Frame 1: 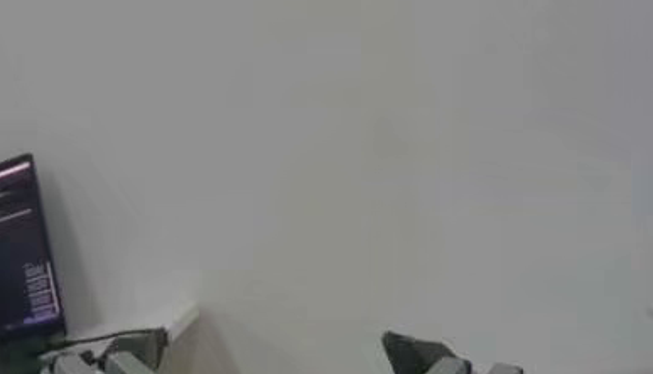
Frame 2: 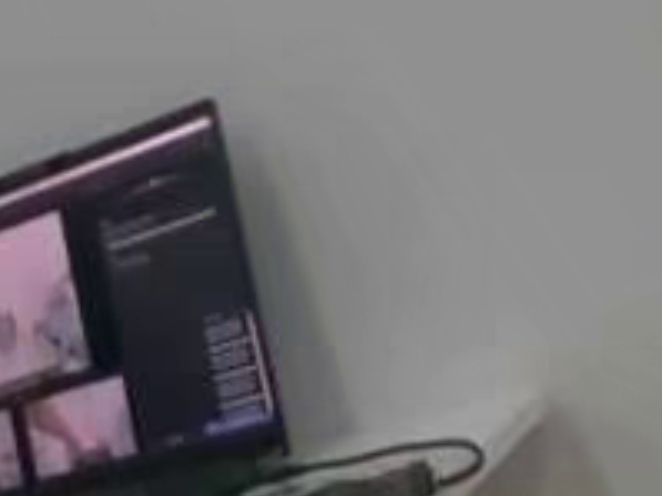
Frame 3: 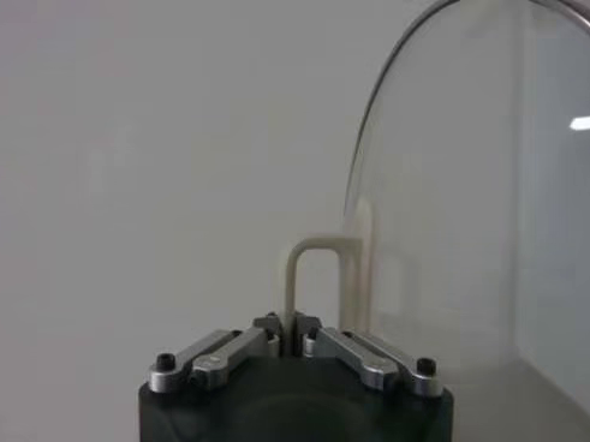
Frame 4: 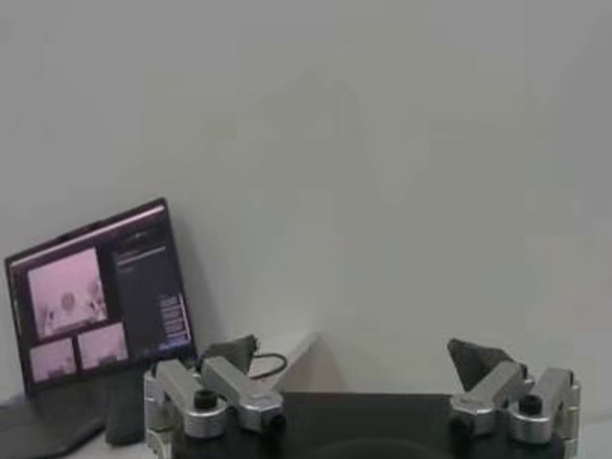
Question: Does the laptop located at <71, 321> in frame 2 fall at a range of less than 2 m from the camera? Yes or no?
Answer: Yes

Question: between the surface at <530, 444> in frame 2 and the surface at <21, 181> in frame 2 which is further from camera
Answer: surface at <21, 181> in frame 2

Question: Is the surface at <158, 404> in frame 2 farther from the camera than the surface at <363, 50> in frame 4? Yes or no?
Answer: Yes

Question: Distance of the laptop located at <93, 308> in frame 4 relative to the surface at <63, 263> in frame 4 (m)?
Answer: 0.103

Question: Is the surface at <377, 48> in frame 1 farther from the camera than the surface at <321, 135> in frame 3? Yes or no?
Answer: Yes

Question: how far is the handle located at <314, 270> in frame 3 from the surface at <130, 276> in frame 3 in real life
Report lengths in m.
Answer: 0.307

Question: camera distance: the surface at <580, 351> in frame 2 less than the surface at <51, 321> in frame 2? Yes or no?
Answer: Yes

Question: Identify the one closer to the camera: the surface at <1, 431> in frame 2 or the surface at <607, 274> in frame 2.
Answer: surface at <607, 274> in frame 2

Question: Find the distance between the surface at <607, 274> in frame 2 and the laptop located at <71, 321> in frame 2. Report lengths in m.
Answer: 0.423

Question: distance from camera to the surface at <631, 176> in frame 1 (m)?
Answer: 0.644

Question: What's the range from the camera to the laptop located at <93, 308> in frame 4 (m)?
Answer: 0.858

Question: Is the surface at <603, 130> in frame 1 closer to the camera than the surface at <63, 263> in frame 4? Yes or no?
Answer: Yes

